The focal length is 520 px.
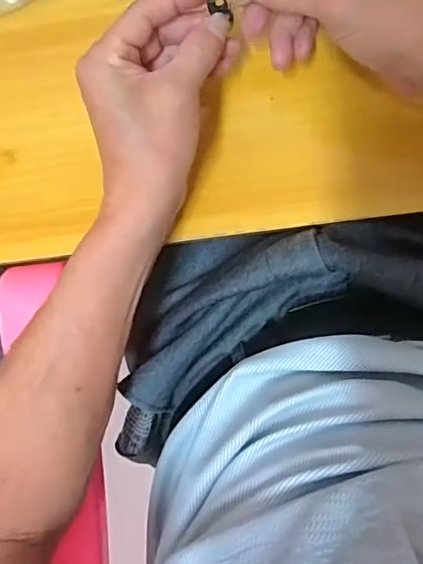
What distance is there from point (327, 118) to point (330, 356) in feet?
0.527

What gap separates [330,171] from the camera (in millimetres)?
353

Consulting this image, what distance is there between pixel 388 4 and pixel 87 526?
380mm

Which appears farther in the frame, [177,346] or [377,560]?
[177,346]

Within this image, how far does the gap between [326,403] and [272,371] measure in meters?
0.041

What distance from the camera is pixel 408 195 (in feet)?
1.155

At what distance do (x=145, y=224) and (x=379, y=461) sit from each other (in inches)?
6.90

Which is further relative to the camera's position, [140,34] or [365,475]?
[140,34]

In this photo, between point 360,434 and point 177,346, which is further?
point 177,346

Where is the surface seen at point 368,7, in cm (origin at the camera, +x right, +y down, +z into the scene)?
(8.0, -14.1, 25.7)

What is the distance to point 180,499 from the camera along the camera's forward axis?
32.4 centimetres

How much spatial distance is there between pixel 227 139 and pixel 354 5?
0.409 ft

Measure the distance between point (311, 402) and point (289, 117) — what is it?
190 millimetres

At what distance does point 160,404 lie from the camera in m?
0.386

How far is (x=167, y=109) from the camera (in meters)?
0.286

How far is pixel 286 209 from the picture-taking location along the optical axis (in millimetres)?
357

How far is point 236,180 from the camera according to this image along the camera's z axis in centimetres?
35.9

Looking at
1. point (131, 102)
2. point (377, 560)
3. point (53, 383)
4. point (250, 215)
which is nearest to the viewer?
point (377, 560)

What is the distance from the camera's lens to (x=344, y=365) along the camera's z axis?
12.66 inches

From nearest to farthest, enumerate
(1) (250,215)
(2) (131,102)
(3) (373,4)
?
(3) (373,4) < (2) (131,102) < (1) (250,215)

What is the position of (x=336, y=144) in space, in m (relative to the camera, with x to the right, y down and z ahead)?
(0.086, -0.095, 0.352)

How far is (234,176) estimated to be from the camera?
35.9 cm

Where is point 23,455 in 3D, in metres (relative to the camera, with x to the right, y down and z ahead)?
(-0.107, 0.098, 0.310)
